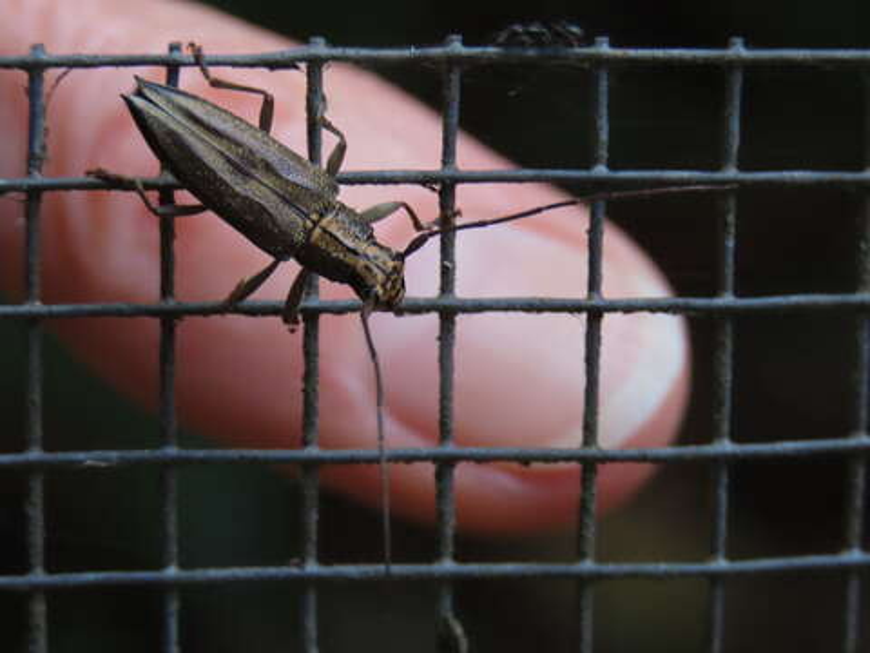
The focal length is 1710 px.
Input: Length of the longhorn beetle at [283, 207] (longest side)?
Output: ~1.5 centimeters
